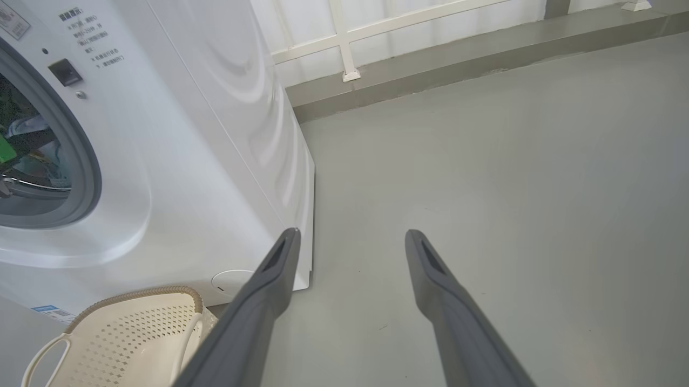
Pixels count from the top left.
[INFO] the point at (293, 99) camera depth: 102.5 cm
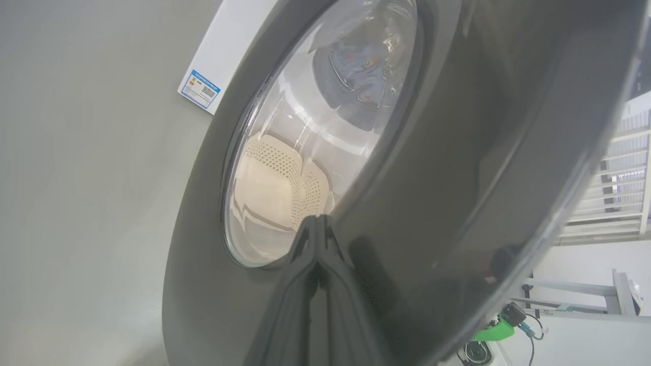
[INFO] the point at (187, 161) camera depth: 59.0 cm
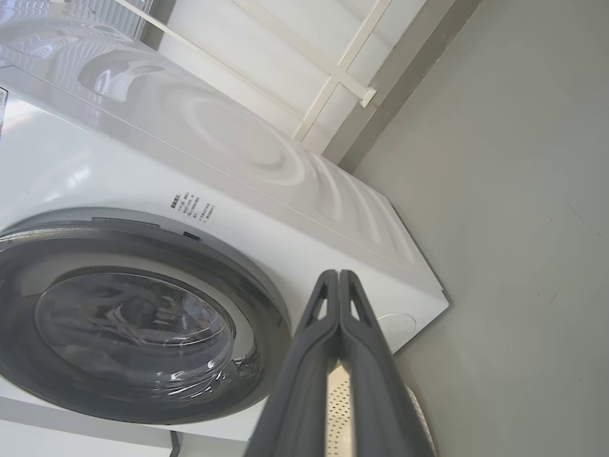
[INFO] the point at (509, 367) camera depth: 41.2 cm
